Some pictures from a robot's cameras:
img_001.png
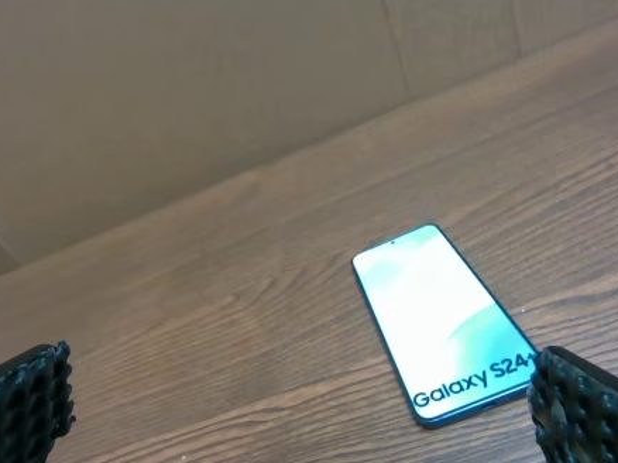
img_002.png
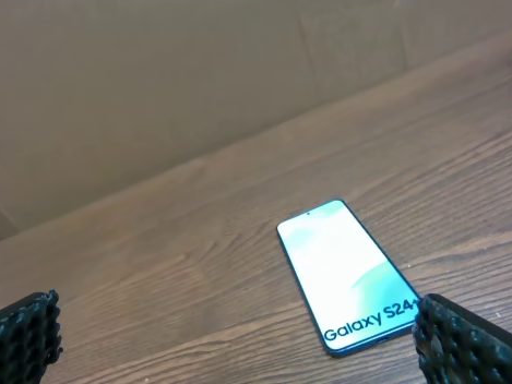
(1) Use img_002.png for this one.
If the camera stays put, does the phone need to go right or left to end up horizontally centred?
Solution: left
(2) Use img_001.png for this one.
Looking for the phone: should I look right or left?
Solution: right
